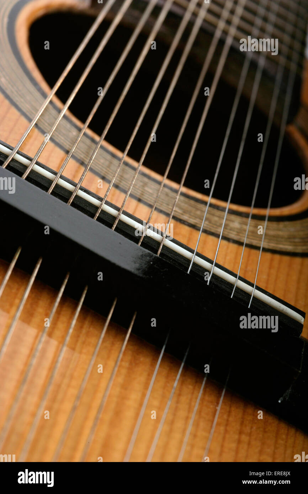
Q: Estimate how far from the lens the dark sound hole interior @ (174, 113) is.
A: 20.3 cm.
Q: Tell me the distance from the viewpoint to the spot at (129, 349).
A: 13.4 cm.
Q: How far do you reckon the spot at (255, 74) is from the dark sound hole interior @ (174, 113)?
A: 2.9 cm.
Q: Estimate the real-world distance between the spot at (157, 370) and the spot at (106, 14).
A: 11.4 cm.
